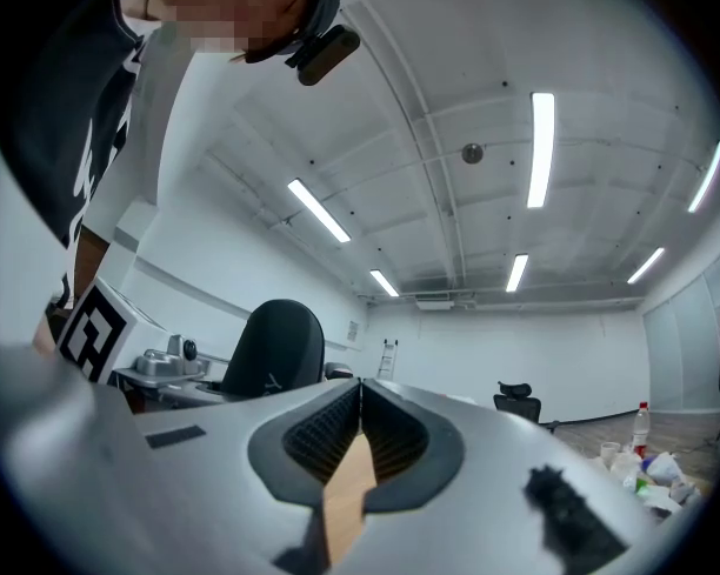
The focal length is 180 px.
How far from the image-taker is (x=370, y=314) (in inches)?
229.91

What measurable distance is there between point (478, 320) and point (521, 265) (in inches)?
89.54

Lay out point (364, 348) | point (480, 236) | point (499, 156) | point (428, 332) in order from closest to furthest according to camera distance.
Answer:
1. point (499, 156)
2. point (480, 236)
3. point (428, 332)
4. point (364, 348)

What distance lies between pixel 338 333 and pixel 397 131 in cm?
438.3

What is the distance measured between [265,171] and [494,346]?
5.86 metres

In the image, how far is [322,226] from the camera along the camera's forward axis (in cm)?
332.2

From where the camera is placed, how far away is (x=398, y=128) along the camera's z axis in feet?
5.29

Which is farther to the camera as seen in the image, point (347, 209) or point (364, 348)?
point (364, 348)

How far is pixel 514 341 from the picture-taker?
3309mm

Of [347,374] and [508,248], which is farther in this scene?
[508,248]

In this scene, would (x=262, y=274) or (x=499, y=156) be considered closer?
(x=499, y=156)

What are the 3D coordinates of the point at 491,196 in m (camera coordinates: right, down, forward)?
(1.994, -1.401, 2.174)

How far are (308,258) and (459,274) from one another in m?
3.60

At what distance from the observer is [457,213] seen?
8.604 feet

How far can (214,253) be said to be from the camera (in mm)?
2357

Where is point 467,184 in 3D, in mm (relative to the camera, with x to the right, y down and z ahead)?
(1545, -1509, 2123)

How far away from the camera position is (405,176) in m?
2.24

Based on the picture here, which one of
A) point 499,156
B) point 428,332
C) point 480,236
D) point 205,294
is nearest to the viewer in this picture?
point 499,156

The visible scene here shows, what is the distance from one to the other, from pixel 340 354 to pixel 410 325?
7.087ft

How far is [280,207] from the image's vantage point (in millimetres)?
2943

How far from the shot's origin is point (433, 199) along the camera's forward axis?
2.35 meters

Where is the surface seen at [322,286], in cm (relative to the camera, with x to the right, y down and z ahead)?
(-90.9, -3.0, 429.5)

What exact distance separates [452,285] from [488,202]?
2.25 meters
